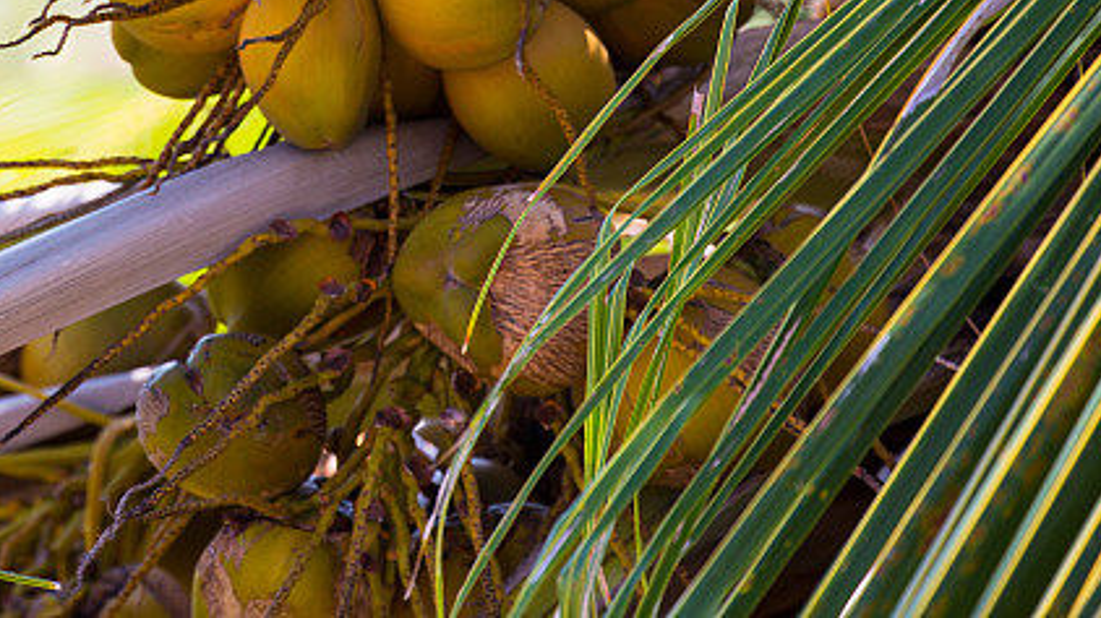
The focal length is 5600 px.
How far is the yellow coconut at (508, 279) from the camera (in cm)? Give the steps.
Edge pixels: (399, 251), (593, 251)
True size ≈ 18.0 cm
Size in the image = 593 - 399 = 194 px
Distance from the camera = focal length × true size / size in the image = 5600 × 18.0 / 194 = 519.6 cm
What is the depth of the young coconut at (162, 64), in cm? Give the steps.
Edge pixels: (111, 44), (230, 64)
True size ≈ 11.9 cm
Size in the image = √((230 - 111)² + (64 - 44)²) = 121 px
Distance from the camera = focal length × true size / size in the image = 5600 × 11.9 / 121 = 550.7 cm
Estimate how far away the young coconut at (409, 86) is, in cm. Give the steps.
Edge pixels: (397, 44), (397, 120)
True size ≈ 7.4 cm
Size in the image = 120 - 44 = 76 px
Distance from the camera = focal length × true size / size in the image = 5600 × 7.4 / 76 = 545.3 cm
